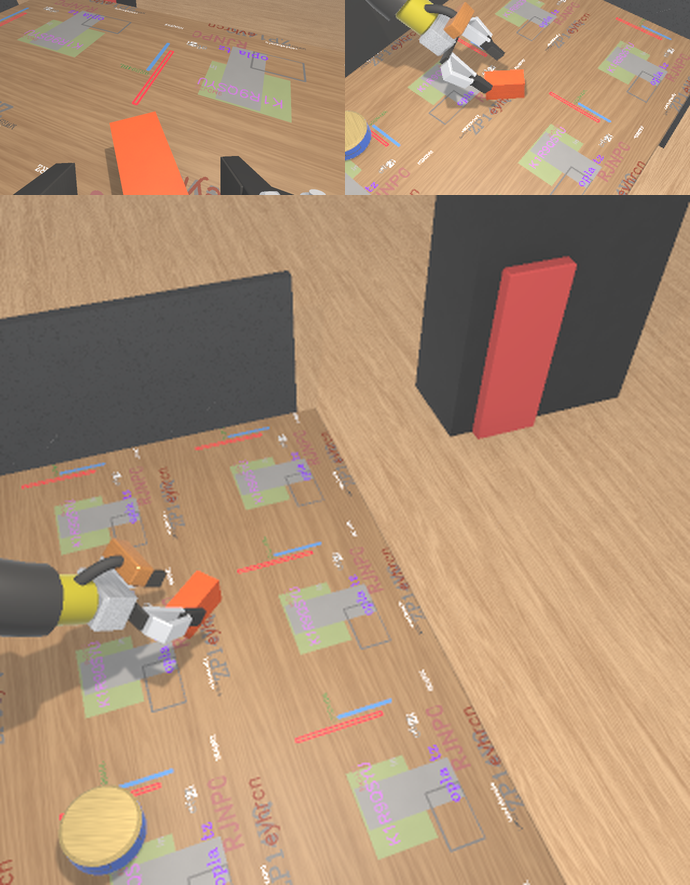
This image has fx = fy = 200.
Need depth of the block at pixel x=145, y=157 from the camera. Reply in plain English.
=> The distance from the camera to the block at pixel x=145, y=157 comes out to 12.9 cm.
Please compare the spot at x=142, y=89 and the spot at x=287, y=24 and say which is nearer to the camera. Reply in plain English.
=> When the spot at x=142, y=89 and the spot at x=287, y=24 are compared by distance to the camera, the closer is the spot at x=142, y=89.
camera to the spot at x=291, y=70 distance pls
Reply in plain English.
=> The camera is separated from the spot at x=291, y=70 by 26.9 cm.
